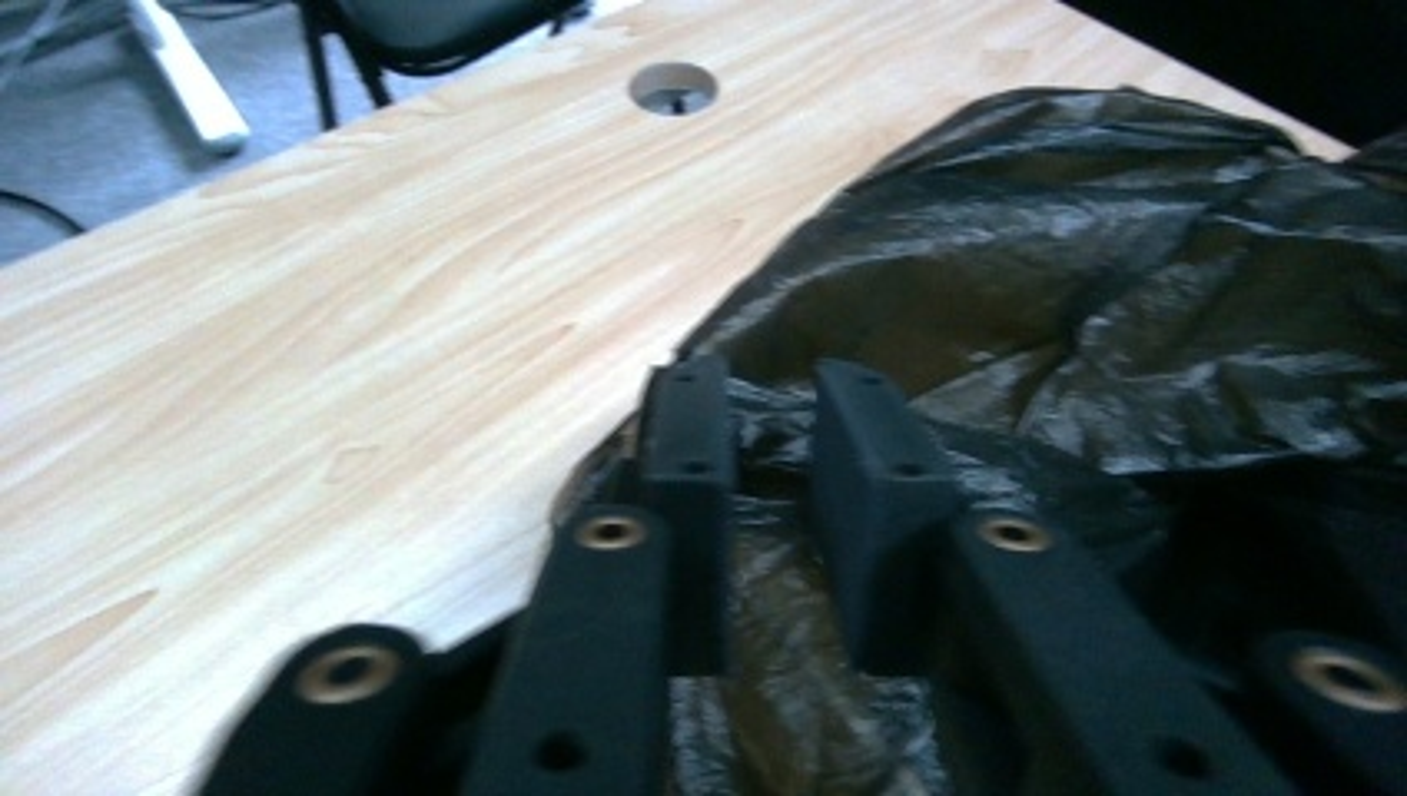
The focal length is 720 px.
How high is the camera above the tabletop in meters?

0.242

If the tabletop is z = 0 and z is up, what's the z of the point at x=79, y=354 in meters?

0.000

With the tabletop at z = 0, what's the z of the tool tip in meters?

0.143

